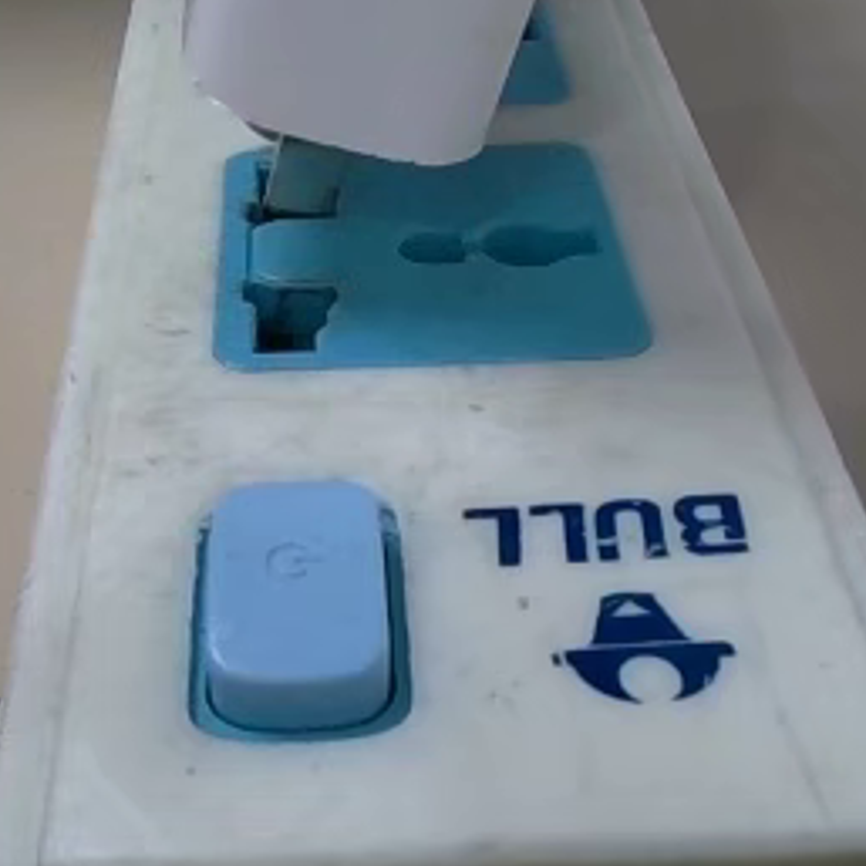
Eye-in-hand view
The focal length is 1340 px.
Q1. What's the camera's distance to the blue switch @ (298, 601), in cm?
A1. Around 7.6 cm.

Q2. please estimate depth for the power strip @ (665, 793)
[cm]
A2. Around 7.0 cm.

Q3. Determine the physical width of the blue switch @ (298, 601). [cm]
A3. Around 1.1 cm.

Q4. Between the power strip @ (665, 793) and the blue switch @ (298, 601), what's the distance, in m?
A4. Around 0.023 m.

